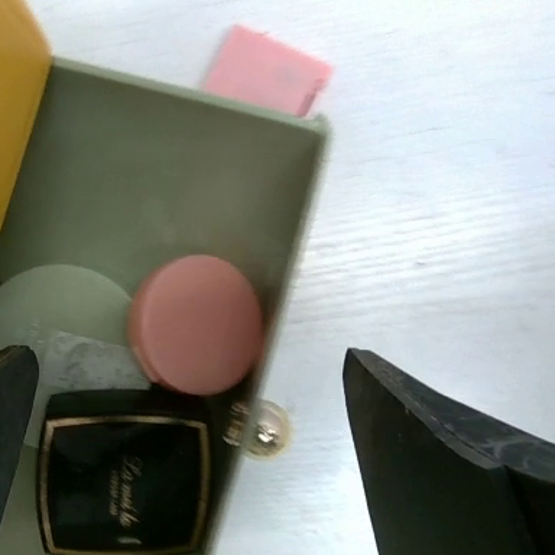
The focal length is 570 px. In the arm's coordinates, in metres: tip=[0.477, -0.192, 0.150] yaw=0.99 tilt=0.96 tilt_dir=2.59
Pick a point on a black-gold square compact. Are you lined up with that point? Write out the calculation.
Black-gold square compact: pixel (123, 454)
Going straight down, the gripper lands at: (203, 354)
Offset right in the image ≈ -0.030 m
Offset up in the image ≈ -0.036 m
Image right, in the arm's axes = (cos(yaw), sin(yaw)) = (cos(0.99), sin(0.99)) = (0.549, 0.836)
Image up, in the arm's axes = (-sin(yaw), cos(yaw)) = (-0.836, 0.549)
Move = offset right * image right + offset up * image up = -0.030 * (0.549, 0.836) + (-0.036) * (-0.836, 0.549) = (0.014, -0.045) m
Goal = tip + move = (0.477, -0.192) + (0.014, -0.045) = (0.491, -0.237) m
Distance to move = sqrt(0.014^2 + (-0.045)^2) = 0.047 m
Lined up (within 0.02 m)? 0.047 >= 0.02, so no
